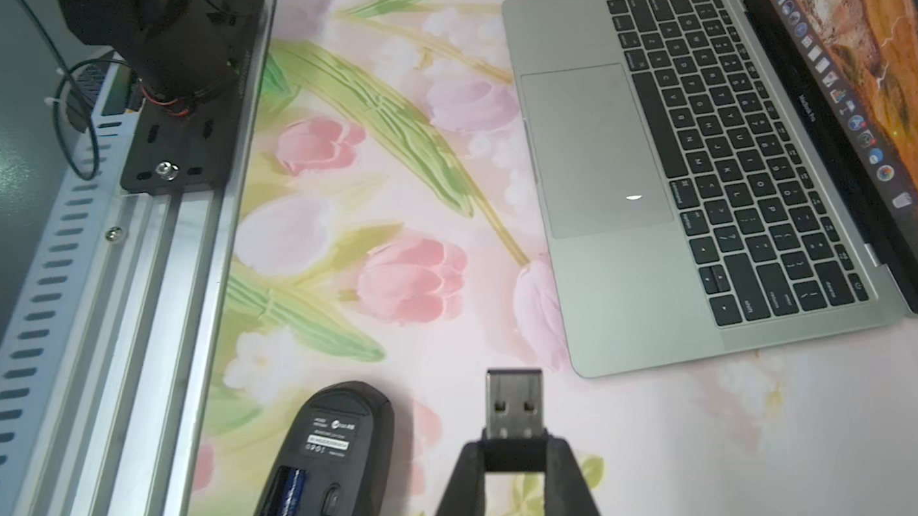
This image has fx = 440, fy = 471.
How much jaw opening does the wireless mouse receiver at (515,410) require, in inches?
About 0.5 in.
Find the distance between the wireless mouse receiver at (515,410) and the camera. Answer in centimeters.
Its depth is about 9.2 cm.
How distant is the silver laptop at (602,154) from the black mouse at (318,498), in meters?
approx 0.262 m
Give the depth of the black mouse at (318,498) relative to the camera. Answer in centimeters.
Estimated at 21.6 cm.
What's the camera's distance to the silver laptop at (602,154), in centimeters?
That's 32.5 cm.
